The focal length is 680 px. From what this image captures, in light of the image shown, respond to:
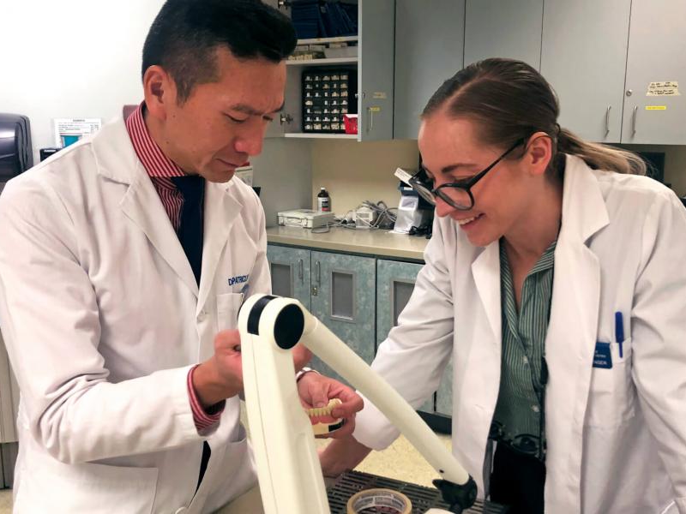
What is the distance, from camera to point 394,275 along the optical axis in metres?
3.22

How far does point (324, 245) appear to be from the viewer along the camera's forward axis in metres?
3.42

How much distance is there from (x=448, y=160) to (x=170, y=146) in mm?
502

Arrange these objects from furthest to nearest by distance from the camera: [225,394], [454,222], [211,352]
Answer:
1. [454,222]
2. [211,352]
3. [225,394]

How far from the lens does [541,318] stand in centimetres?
135

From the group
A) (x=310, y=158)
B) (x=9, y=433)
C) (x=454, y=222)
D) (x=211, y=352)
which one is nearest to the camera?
(x=211, y=352)

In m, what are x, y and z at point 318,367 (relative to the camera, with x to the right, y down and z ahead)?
(-0.12, 0.56, 3.44)

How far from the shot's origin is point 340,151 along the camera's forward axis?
4082 mm

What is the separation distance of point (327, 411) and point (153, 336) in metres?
0.42

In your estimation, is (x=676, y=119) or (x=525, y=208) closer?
(x=525, y=208)

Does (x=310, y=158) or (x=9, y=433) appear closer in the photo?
(x=9, y=433)

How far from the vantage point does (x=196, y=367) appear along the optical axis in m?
0.97

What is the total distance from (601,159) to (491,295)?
367mm

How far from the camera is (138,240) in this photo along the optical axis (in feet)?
3.80

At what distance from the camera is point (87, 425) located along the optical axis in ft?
3.20

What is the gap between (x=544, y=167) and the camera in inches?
51.6

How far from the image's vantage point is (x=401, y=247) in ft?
10.6

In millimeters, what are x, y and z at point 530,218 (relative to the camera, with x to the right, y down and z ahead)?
(373, -76, 1362)

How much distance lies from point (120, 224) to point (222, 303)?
235 millimetres

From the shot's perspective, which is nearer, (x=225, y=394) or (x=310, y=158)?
(x=225, y=394)

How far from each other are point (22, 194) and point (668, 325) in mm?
1090

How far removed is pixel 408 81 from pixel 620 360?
2473 mm

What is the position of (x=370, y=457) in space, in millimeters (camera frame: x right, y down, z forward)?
(126, 906, 3085)
